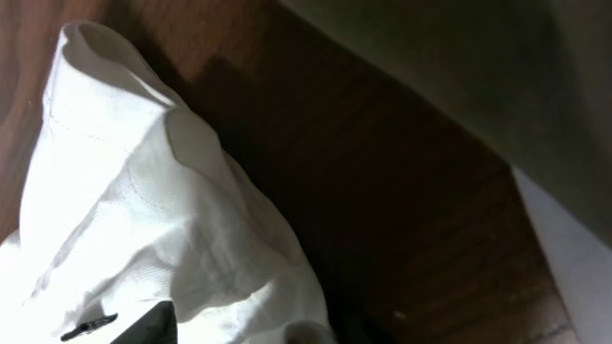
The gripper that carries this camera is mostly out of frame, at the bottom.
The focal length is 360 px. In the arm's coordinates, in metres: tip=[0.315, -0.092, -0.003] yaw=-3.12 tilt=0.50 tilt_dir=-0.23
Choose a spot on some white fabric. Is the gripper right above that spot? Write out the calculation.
White fabric: pixel (150, 226)
Going straight down, the gripper lands at: (279, 305)
Error right in the image ≈ -0.032 m
Error up in the image ≈ 0.024 m
Image right, in the arm's axes = (cos(yaw), sin(yaw)) = (cos(-3.12), sin(-3.12)) = (-1.000, -0.022)
Image up, in the arm's axes = (-sin(yaw), cos(yaw)) = (0.022, -1.000)
Move = error right * image right + error up * image up = -0.032 * (-1.000, -0.022) + 0.024 * (0.022, -1.000) = (0.033, -0.023) m
Goal = tip + move = (0.315, -0.092) + (0.033, -0.023) = (0.348, -0.115) m
Length of the move = sqrt(0.033^2 + (-0.023)^2) = 0.040 m
Lined up (within 0.02 m)? 0.040 >= 0.02, so no
